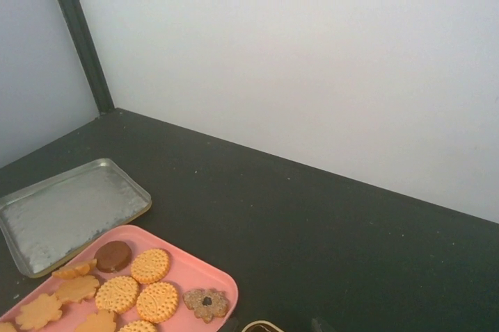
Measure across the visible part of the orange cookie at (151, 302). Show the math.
Real span: about 4.8 cm
Opposite edges: (136, 302), (177, 302)
Apparent span = 177 - 136 = 41 px
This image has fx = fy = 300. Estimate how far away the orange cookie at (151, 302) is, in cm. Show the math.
Distance from the camera = focal length * real span / apparent span = 300 * 4.8 / 41 = 35.1 cm
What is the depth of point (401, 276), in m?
0.392
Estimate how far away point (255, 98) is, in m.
0.566
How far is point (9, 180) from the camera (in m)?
0.527
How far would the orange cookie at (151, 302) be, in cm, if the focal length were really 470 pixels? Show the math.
Distance from the camera = focal length * real span / apparent span = 470 * 4.8 / 41 = 55.0 cm
